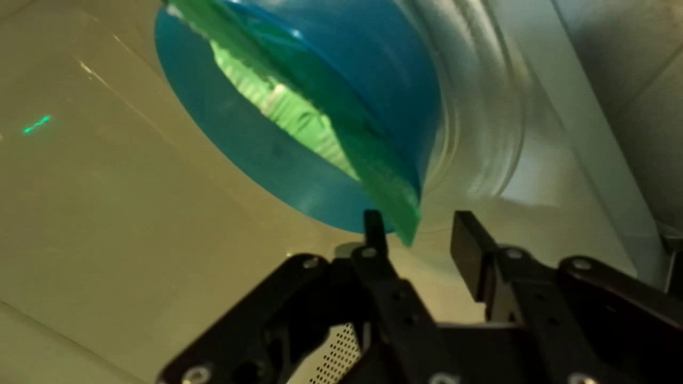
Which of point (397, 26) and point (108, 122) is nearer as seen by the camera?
point (397, 26)

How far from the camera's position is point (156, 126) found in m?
0.313

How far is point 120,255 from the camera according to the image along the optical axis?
295mm

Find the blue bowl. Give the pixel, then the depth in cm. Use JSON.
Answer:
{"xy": [394, 69], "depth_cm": 12.7}

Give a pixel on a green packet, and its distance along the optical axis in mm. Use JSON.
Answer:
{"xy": [303, 117], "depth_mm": 118}

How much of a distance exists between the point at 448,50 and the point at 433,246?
5.78 inches

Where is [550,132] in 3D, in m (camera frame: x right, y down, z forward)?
(0.083, -0.025, 0.157)

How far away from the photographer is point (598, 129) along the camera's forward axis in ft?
0.554

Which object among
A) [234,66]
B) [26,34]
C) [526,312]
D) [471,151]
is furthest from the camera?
[26,34]

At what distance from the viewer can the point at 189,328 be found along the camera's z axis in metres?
0.319

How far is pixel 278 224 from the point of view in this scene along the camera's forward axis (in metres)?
0.369

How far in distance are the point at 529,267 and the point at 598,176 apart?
0.079 meters

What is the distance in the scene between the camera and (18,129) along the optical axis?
10.42 inches

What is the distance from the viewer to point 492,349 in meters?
0.088

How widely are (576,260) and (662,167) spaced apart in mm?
119

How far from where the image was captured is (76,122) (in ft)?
0.931

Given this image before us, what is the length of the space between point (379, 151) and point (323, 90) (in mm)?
23

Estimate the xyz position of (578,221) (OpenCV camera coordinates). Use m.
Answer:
(0.111, 0.013, 0.185)

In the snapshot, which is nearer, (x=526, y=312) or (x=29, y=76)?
(x=526, y=312)
